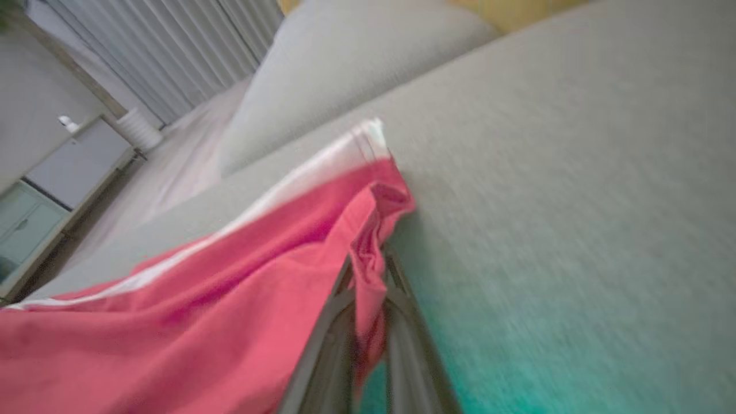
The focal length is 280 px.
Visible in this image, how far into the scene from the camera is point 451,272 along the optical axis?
0.412ft

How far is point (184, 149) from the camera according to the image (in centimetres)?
215.1

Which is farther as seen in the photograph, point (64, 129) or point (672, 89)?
point (64, 129)

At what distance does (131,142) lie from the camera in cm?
244.7

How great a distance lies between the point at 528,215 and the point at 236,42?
3.748m

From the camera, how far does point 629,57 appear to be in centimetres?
17.4

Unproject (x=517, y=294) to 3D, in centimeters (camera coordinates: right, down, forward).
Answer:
(5.8, 2.5, 11.0)

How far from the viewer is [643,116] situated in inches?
5.47

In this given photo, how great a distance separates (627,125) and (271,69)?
789 mm

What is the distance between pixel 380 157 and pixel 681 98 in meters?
0.159

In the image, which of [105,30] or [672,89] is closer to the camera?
[672,89]

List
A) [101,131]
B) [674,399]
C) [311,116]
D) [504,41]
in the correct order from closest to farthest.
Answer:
1. [674,399]
2. [504,41]
3. [311,116]
4. [101,131]

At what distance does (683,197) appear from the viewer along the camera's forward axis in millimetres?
107

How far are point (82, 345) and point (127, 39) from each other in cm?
398.3

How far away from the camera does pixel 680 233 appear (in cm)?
10.0

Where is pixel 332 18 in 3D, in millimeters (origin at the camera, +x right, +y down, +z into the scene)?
(-109, -648, 850)

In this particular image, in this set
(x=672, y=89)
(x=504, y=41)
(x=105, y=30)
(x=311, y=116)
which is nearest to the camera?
(x=672, y=89)

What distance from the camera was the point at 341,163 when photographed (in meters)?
0.155

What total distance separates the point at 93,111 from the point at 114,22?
97.0 cm

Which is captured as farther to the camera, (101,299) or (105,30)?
(105,30)

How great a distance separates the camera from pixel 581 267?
0.106m

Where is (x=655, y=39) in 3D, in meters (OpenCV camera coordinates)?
(0.193, -0.129, 0.177)

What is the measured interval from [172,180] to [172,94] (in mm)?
2080
